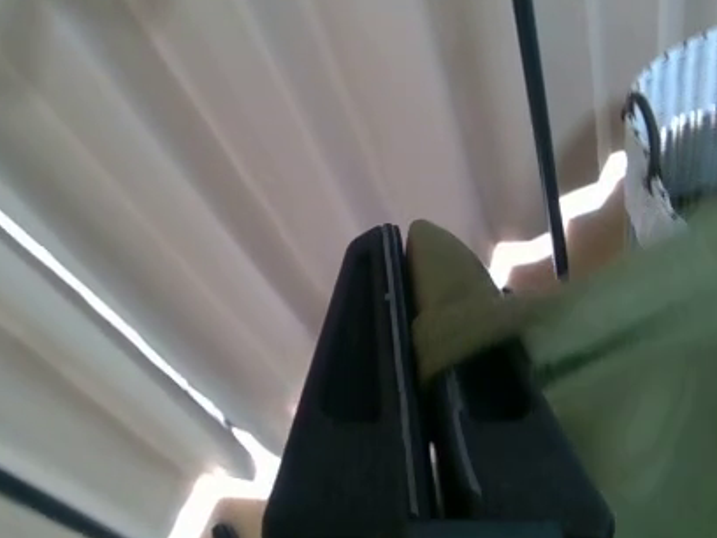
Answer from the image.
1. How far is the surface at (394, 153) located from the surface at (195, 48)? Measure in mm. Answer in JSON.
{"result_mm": 382}
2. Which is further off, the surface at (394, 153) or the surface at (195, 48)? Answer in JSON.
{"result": "surface at (394, 153)"}
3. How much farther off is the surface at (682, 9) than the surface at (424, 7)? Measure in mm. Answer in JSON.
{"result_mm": 347}
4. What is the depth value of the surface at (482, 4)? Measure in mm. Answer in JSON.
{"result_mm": 916}
